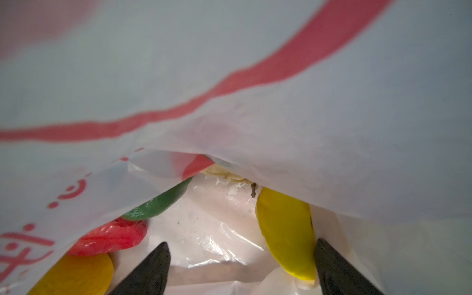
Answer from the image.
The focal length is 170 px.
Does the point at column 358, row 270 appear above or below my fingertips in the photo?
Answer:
below
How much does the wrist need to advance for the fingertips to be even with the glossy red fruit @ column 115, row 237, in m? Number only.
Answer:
0.040
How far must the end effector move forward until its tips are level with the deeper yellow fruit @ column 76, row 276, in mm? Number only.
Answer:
22
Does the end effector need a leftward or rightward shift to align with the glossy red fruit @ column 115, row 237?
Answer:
left
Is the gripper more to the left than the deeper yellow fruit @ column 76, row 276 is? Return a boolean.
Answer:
false
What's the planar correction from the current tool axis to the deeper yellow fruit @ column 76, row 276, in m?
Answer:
left by 0.139 / down by 0.064
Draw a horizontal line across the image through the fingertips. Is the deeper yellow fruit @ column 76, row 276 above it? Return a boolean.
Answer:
false
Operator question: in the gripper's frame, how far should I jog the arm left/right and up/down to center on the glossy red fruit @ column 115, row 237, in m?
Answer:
left by 0.110 / down by 0.041
